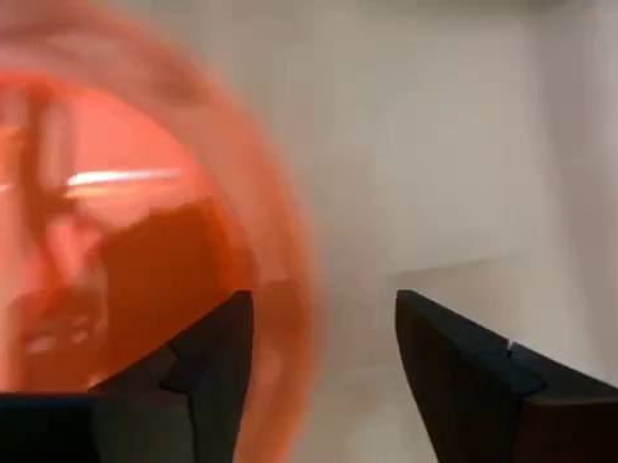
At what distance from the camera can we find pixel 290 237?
0.399 ft

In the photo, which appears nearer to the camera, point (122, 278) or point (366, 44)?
point (122, 278)

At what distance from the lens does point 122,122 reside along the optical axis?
11.1cm

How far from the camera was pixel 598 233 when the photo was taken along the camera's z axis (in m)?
0.15

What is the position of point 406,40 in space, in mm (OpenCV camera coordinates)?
(31, -61, 134)

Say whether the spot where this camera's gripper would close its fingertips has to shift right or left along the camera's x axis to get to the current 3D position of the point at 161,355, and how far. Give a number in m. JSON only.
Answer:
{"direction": "left", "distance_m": 0.030}

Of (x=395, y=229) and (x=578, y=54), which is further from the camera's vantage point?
(x=578, y=54)

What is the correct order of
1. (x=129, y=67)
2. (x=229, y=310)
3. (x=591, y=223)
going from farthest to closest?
1. (x=591, y=223)
2. (x=129, y=67)
3. (x=229, y=310)

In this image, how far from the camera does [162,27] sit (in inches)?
4.51

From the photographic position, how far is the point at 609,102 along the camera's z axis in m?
0.15

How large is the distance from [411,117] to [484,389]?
90 mm

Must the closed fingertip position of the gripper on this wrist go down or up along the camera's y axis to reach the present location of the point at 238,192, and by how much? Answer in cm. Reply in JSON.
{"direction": "up", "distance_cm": 3.0}

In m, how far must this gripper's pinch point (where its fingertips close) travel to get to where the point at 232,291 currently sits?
0.03

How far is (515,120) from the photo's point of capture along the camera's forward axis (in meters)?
0.14

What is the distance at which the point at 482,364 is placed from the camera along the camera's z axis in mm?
70

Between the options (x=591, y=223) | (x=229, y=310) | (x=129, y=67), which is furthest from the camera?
(x=591, y=223)

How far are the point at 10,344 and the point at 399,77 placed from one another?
133mm

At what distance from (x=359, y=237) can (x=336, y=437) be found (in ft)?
0.20

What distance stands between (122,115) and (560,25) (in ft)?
0.50

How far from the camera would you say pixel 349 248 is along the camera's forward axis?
12.6cm

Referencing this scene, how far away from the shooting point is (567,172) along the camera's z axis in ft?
0.49

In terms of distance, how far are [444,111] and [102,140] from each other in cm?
10.4

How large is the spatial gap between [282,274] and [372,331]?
0.03 m

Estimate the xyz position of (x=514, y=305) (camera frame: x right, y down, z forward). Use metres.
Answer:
(0.068, 0.025, 0.141)

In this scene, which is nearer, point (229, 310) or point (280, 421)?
point (229, 310)

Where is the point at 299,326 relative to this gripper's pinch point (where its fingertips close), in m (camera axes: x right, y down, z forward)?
(-0.008, 0.008, 0.012)

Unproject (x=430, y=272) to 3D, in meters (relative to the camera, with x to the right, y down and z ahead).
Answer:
(0.038, 0.013, 0.133)
